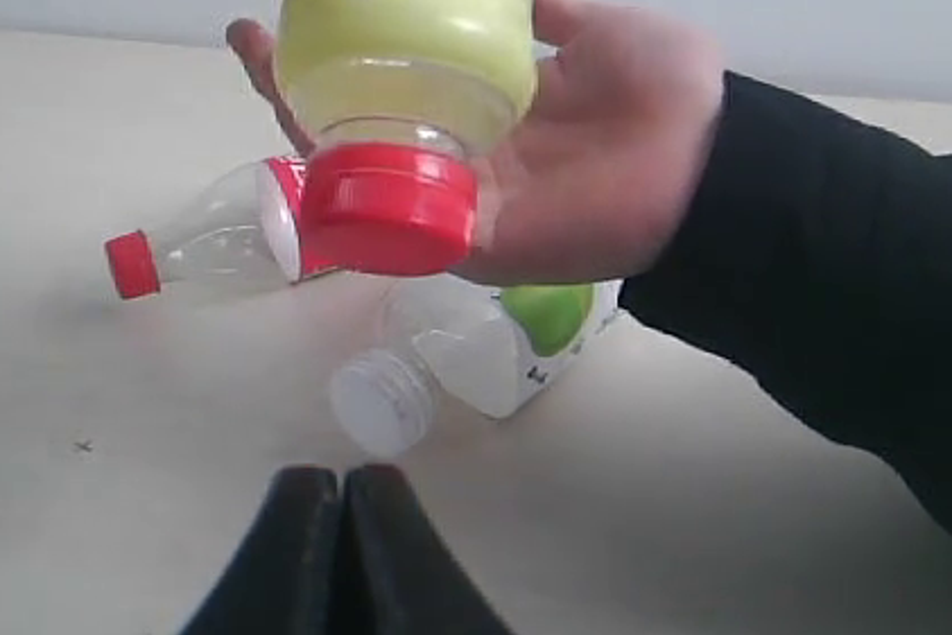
In terms of actual size, which is smaller: the red cap @ x=390, y=209 or the yellow bottle @ x=405, y=35?

The red cap

Up or down: where is the yellow bottle @ x=405, y=35 in the image relative to the red cap @ x=390, y=209?

Up

